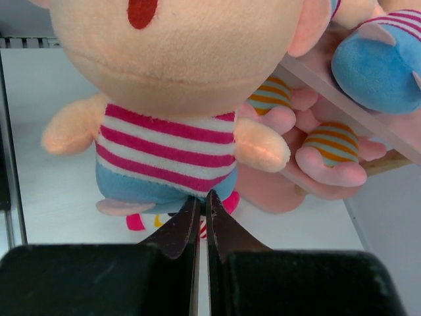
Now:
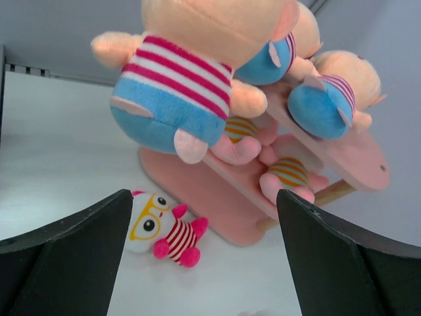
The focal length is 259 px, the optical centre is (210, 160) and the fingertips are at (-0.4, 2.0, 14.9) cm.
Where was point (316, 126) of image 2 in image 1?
[375, 99]
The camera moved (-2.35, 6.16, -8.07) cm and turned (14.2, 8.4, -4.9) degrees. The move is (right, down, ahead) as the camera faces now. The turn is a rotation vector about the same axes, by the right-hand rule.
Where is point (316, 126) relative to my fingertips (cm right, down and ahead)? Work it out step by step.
In image 1: (375, 99)
Lens distortion: small
Without the rotation = (375, 99) rotated by (-14.2, -8.4, 4.9) degrees = (325, 178)
Disparity in y = 178 − 126 = 52 px
Pixels from centre = 178 − 160 = 18 px
Depth = (focal length × move down − pixels from centre × move ahead) / disparity = (259 × 6.16 − 18 × (-8.07)) / 52 = (1595.44 − (-145.26)) / 52 = 1740.7 / 52 = 33.5 cm
Right of the camera = (x − centre x) × depth / focal length = (316 − 210) × 33.5 / 259 = 13.7 cm
Down from the camera = (y − centre y) × depth / focal length = (126 − 160) × 33.5 / 259 = -4.4 cm
From the fingertips = (right, down, depth) − fingertips = (13.7, -4.4, 33.5) − (-0.4, 2.0, 14.9) = (14.1, -6.4, 18.6) cm
Would the fingertips close on that exact spot? no
